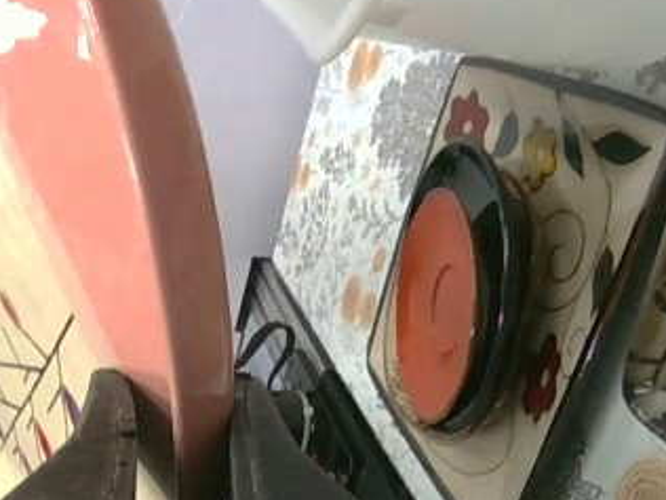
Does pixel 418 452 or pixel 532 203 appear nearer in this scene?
pixel 532 203

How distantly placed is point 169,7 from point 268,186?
0.726 feet

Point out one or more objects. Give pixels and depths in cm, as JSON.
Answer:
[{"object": "red plate", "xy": [443, 285], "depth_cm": 44.4}, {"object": "white square flowered plate", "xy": [538, 336], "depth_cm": 39.6}]

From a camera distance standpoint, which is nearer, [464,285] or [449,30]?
[449,30]

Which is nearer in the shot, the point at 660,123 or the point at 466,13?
the point at 466,13

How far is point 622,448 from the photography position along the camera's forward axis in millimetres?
352

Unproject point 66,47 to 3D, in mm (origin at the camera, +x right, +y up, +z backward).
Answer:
(-43, 33, -131)

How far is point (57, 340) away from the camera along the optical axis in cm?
16.4

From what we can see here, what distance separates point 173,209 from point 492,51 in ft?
0.820

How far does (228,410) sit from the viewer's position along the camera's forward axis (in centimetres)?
11.7

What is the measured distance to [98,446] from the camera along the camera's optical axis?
10.0 cm

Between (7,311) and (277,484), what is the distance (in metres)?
0.117

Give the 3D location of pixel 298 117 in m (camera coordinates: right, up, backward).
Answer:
(-0.040, 0.144, -0.915)

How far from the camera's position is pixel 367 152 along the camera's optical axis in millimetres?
691

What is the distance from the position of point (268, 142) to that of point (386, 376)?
0.445 meters

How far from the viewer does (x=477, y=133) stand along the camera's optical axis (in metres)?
0.494

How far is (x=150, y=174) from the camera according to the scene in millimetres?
101

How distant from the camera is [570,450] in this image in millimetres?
378
